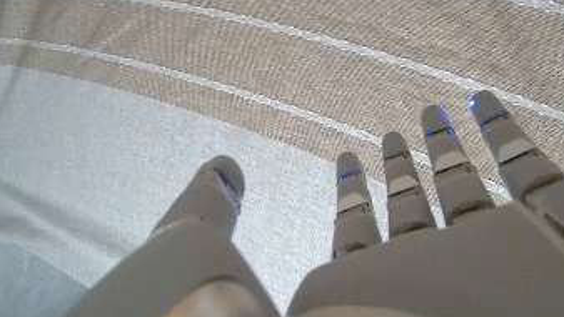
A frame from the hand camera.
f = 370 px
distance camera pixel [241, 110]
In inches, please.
Approximately 25.1 inches.
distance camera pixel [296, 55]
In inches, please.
Approximately 22.4 inches.
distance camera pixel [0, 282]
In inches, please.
Approximately 49.6 inches.
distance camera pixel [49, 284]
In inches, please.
Approximately 54.8 inches.
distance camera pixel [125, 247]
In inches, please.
Approximately 33.3 inches.
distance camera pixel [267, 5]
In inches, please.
Approximately 22.8 inches.
